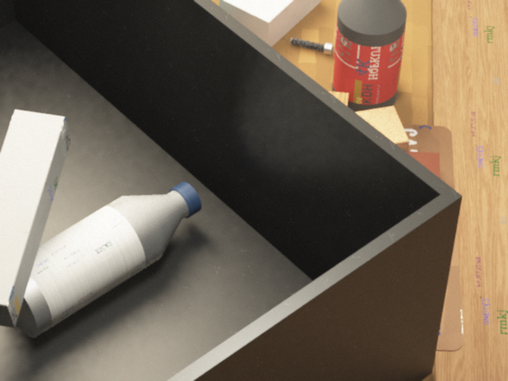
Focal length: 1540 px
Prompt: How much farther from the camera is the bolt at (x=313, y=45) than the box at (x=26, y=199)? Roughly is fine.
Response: 1 foot

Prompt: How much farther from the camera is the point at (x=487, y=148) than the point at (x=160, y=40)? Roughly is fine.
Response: 4 feet

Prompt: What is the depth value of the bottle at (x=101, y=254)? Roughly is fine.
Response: 4 feet

